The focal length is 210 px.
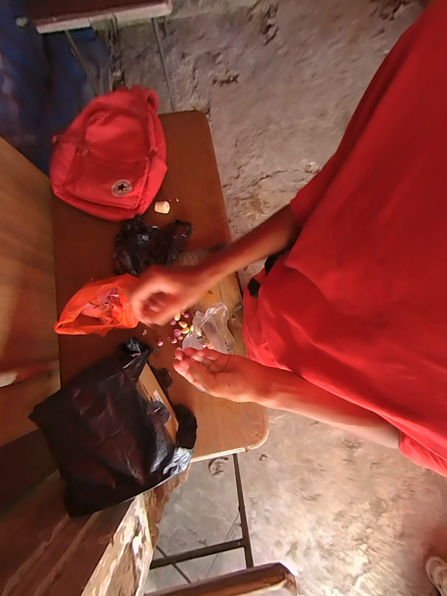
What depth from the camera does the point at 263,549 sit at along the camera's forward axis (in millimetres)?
1189

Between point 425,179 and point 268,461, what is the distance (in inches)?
60.25

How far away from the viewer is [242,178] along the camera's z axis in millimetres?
1649

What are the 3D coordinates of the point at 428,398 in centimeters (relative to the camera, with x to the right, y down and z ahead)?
(15.4, 7.6, 15.7)

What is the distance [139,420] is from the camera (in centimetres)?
54.3

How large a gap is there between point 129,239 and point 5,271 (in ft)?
1.276

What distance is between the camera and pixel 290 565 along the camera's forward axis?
3.783ft

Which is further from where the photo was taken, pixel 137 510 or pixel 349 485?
pixel 349 485

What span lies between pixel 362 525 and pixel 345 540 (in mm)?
122

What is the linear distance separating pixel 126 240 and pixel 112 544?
2.471 ft

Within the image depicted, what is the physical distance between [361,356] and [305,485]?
60.22 inches

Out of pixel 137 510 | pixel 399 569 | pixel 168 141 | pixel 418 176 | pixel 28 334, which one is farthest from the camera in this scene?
pixel 399 569

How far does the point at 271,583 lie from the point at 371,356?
0.780 metres

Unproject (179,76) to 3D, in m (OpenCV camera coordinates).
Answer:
(-0.369, -1.858, 1.756)

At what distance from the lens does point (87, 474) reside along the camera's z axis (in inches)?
19.63

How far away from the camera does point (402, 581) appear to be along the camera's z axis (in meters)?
1.141

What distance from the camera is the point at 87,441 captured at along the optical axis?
1.693 ft

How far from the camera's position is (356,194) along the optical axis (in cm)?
20.3

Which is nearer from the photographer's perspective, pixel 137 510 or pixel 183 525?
pixel 137 510

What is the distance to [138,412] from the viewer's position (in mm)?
549

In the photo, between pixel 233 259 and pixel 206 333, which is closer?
pixel 233 259

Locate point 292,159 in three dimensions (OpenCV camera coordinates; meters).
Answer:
(0.542, -1.085, 1.642)

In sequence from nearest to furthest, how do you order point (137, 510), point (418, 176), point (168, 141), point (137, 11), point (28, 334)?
point (418, 176), point (137, 510), point (28, 334), point (168, 141), point (137, 11)
